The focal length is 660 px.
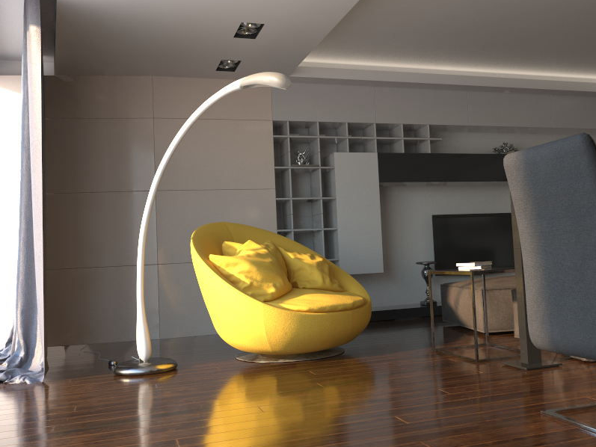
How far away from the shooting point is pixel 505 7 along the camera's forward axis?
5.30 meters

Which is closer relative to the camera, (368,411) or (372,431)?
(372,431)

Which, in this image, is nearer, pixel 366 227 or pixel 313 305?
pixel 313 305

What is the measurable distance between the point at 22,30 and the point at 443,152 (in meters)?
4.53

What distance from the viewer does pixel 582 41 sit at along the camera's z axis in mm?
6245

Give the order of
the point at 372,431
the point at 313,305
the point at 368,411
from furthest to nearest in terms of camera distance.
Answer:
the point at 313,305 > the point at 368,411 > the point at 372,431

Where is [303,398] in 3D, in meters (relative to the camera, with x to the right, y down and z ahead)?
(0.03, 0.87, 3.29)

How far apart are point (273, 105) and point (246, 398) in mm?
3923

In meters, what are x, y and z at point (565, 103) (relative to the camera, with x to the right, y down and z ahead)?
(3.23, -1.45, 7.68)

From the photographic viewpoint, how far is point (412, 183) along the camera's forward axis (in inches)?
284

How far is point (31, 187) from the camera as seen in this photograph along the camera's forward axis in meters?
4.66

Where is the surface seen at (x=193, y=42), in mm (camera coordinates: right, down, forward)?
(-852, -1488, 5460)

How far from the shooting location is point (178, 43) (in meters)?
5.49

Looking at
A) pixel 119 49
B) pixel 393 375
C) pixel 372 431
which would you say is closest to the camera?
pixel 372 431

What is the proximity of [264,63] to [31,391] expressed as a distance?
348cm

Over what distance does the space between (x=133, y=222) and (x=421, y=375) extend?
3.56m

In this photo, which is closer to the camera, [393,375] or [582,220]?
[582,220]

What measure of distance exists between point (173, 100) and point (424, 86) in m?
2.67

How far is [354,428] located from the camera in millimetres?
2652

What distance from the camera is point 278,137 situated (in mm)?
6713

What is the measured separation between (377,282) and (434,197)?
3.99 ft

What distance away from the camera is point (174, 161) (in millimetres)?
6417

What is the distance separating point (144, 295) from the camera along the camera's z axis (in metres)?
6.29
